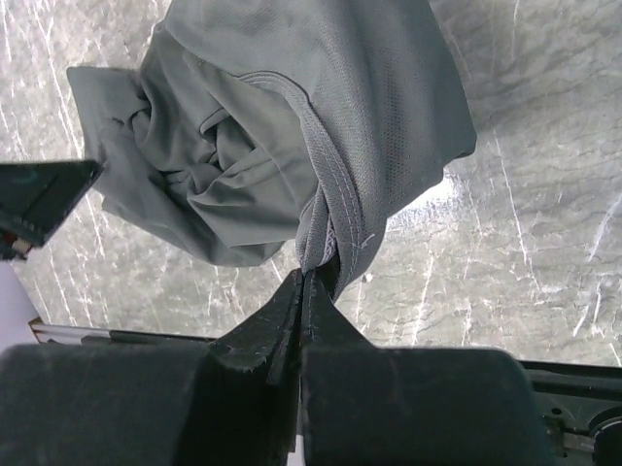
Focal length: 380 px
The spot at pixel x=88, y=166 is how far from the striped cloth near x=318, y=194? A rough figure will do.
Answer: not in this picture
Let me know the depth of the cloth near x=293, y=146. A rough figure will do.
Answer: around 0.27 m
